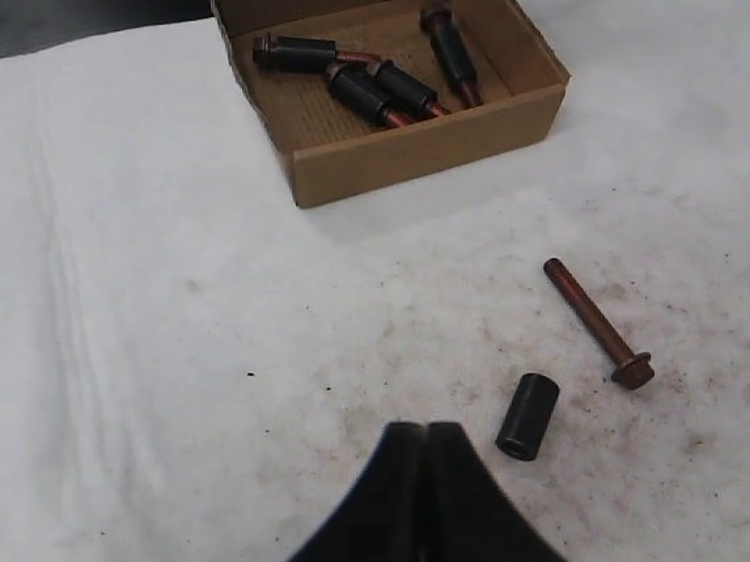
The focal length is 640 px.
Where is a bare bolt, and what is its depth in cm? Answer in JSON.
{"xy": [596, 324], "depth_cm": 30.5}
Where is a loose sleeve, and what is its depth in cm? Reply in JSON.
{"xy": [526, 417], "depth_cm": 26.9}
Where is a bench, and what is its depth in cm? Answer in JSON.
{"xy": [189, 394], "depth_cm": 27.9}
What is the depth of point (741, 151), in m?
0.385
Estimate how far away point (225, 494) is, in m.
0.258
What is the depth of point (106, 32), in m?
0.399
